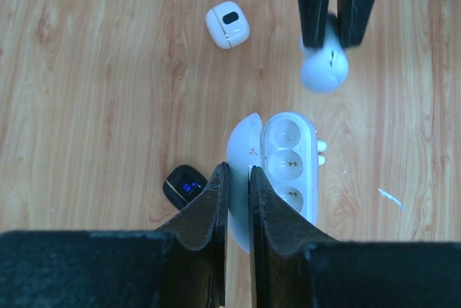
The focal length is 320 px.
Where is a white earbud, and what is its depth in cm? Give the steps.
Position in the image: (326, 63)
Edges: (304, 55), (344, 55)
Apparent size = 344 − 304 = 40 px
Actual size ≈ 1.3 cm
Depth = focal length × actual size / apparent size = 320 × 1.3 / 40 = 10.4 cm
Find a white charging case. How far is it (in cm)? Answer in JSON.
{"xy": [278, 149], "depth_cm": 15.0}
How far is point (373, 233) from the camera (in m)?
0.335
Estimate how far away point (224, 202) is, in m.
0.104
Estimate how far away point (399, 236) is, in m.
0.333
